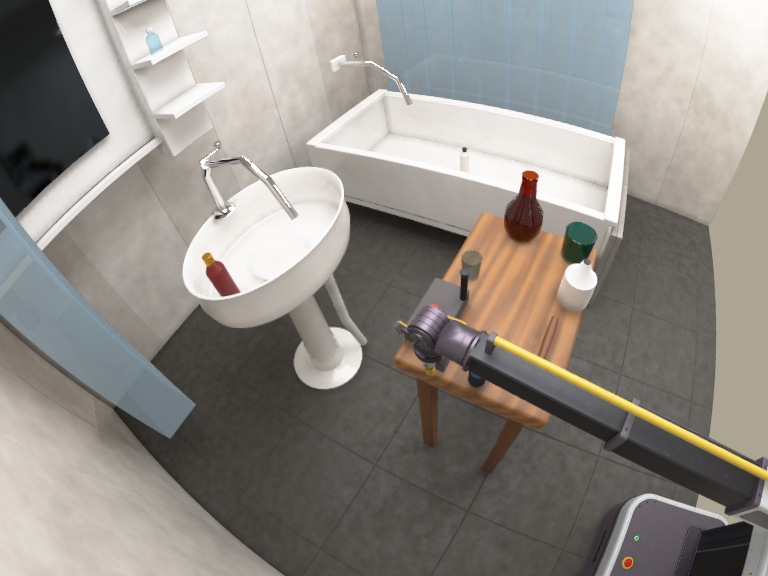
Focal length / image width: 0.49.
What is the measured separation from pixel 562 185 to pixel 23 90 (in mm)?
2762

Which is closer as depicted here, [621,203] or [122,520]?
[122,520]

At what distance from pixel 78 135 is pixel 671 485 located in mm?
2851

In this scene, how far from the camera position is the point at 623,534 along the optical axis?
3.197 ft

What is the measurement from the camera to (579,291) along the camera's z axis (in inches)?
33.84

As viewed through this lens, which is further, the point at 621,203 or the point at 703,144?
the point at 703,144

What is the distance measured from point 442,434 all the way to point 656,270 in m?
1.686

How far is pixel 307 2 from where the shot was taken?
202.4 centimetres

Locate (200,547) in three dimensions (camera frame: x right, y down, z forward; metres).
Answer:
(-0.624, 0.883, 0.975)

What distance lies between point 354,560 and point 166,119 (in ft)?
6.422

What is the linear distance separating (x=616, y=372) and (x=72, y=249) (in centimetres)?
273.7

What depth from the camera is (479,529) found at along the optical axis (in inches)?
51.09

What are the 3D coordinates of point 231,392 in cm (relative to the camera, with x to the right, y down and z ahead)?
(-80.2, 54.9, 183.6)

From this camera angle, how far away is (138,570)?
0.567 metres

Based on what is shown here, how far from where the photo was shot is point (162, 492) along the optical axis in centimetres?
123.0

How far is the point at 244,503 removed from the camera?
1.461 meters

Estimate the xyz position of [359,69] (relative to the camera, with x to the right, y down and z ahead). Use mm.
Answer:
(-203, -1810, 2787)

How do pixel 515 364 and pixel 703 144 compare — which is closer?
pixel 515 364

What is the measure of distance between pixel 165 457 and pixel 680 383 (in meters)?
2.710

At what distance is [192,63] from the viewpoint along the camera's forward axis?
5.200 feet

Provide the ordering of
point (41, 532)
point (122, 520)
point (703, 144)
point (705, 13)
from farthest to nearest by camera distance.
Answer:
point (703, 144)
point (705, 13)
point (122, 520)
point (41, 532)

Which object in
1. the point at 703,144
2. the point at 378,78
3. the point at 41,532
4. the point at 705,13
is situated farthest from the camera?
the point at 378,78

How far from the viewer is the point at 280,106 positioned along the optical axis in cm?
226.0
